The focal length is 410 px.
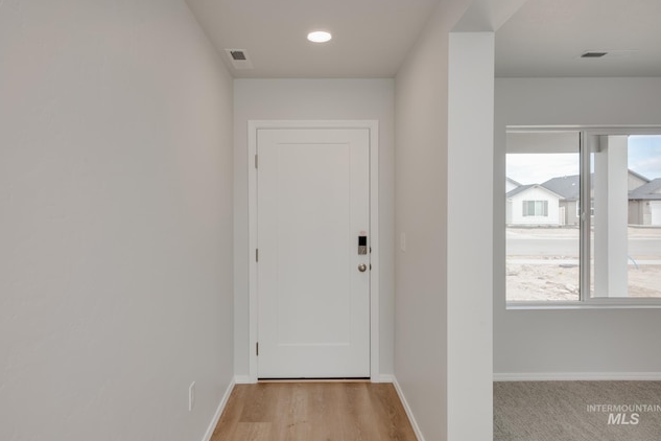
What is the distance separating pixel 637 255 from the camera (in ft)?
11.1

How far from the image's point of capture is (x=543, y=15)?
221 cm

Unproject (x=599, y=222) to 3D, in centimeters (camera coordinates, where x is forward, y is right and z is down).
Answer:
(337, 224, 1)

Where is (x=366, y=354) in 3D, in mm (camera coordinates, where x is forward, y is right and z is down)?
(3285, 288, 1087)

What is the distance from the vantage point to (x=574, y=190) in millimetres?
3409

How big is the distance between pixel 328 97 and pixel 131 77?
1999 mm

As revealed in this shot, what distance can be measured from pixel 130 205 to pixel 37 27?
2.06ft

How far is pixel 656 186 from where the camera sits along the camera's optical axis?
3376mm

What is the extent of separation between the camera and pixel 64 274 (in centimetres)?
104

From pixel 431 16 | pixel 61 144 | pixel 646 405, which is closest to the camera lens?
pixel 61 144

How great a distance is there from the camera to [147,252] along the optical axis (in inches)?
62.1

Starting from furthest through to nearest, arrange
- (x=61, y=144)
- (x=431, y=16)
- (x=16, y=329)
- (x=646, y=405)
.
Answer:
(x=646, y=405), (x=431, y=16), (x=61, y=144), (x=16, y=329)

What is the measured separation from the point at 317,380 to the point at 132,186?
238 cm

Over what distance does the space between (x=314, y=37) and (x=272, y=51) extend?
370 millimetres

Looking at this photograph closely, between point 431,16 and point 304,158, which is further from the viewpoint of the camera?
point 304,158

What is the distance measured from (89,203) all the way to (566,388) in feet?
11.5

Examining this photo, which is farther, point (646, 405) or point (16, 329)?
point (646, 405)

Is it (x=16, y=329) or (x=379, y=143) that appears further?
(x=379, y=143)

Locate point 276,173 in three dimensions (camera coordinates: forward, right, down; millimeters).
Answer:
(3255, -436, -374)

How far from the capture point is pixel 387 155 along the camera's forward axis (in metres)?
3.26

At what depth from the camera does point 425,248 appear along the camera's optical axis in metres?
2.31

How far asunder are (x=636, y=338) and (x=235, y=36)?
12.5ft

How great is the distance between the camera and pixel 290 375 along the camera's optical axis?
327 cm
